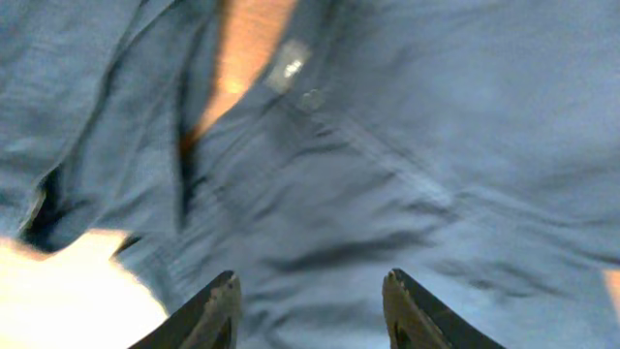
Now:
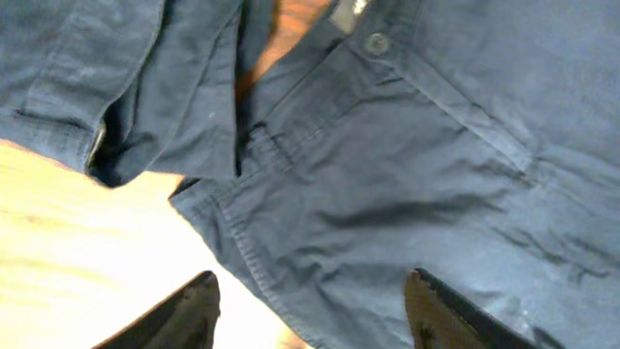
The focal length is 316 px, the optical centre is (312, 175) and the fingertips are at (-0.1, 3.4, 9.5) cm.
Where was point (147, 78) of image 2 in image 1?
[88, 142]
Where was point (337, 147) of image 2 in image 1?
[278, 197]
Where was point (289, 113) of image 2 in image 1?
[230, 168]
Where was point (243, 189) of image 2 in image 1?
[190, 241]
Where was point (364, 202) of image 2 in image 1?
[307, 246]
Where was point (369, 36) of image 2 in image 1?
[300, 96]
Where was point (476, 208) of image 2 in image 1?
[408, 245]
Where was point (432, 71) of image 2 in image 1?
[357, 125]
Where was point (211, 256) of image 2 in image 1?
[159, 310]
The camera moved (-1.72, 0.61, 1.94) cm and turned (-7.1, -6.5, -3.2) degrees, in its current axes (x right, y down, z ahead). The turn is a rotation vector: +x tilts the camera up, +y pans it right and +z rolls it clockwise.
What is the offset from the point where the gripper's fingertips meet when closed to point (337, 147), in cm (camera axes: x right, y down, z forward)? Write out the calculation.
Same point in image 1: (278, 197)
Lens distortion: small
Without the rotation = (278, 197) rotated by (7.1, 6.5, 3.2) degrees = (314, 157)
Disparity in x = 314 - 337 = -23 px
Pixels from centre = 314 - 312 = 2 px
Depth = (focal length * move right - pixels from centre * move ahead) / disparity = (316 * (-1.72) - 2 * 1.94) / (-23) = (-543.52 - 3.88) / (-23) = -547.4 / (-23) = 23.8 cm
Right of the camera = (x - centre x) * depth / focal length = (337 - 312) * 23.8 / 316 = 1.9 cm
Down from the camera = (y - centre y) * depth / focal length = (147 - 175) * 23.8 / 316 = -2.1 cm
From the fingertips = (right, down, depth) - fingertips = (1.9, -2.1, 23.8) - (-0.1, 3.4, 9.5) = (2.0, -5.5, 14.3) cm
Would closing now pinch that exact spot? no
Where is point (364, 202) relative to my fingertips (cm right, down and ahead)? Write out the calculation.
Same point in image 1: (307, 246)
Lens distortion: small
Without the rotation = (307, 246) rotated by (7.1, 6.5, 3.2) degrees = (340, 207)
Disparity in x = 340 - 364 = -24 px
Pixels from centre = 340 - 312 = 28 px
Depth = (focal length * move right - pixels from centre * move ahead) / disparity = (316 * (-1.72) - 28 * 1.94) / (-24) = (-543.52 - 54.32) / (-24) = -597.84 / (-24) = 24.9 cm
Right of the camera = (x - centre x) * depth / focal length = (364 - 312) * 24.9 / 316 = 4.1 cm
Down from the camera = (y - centre y) * depth / focal length = (202 - 175) * 24.9 / 316 = 2.1 cm
From the fingertips = (right, down, depth) - fingertips = (4.1, 2.1, 24.9) - (-0.1, 3.4, 9.5) = (4.2, -1.3, 15.4) cm
Would closing now pinch that exact spot? no
